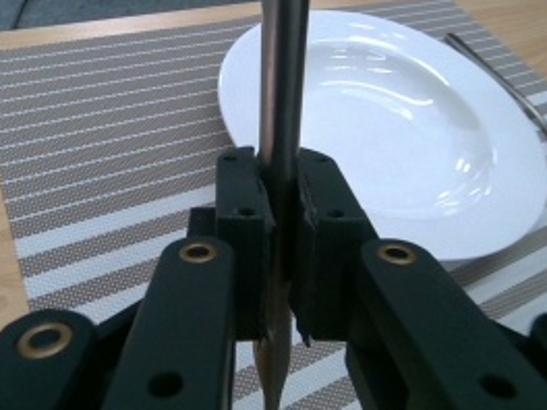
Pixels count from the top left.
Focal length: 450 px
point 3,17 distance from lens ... 48.0 inches
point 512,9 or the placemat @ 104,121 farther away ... Point 512,9
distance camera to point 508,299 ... 10.5 inches
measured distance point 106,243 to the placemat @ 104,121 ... 3.5 inches
